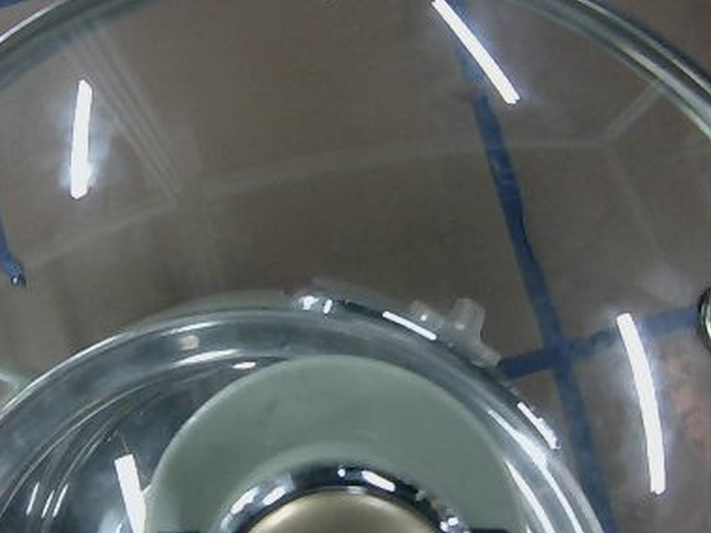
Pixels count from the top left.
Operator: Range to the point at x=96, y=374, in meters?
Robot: Approx. 0.221 m.
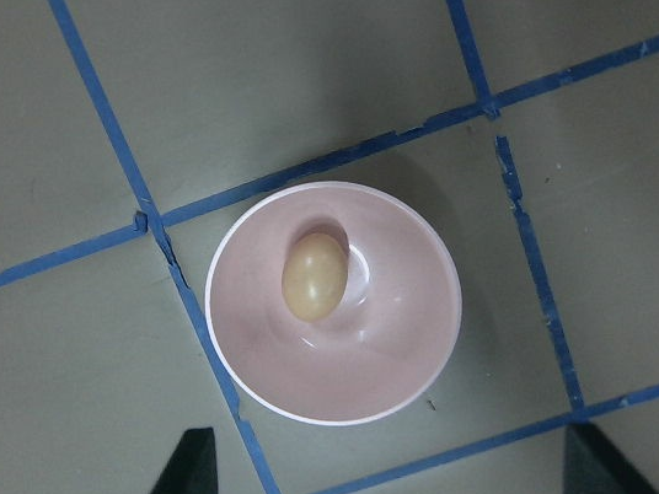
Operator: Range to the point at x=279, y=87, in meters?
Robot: Approx. 0.373 m.
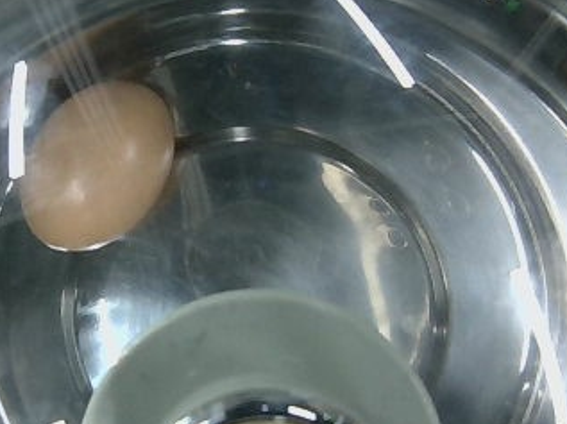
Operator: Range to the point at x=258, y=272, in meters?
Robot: Approx. 0.291 m.
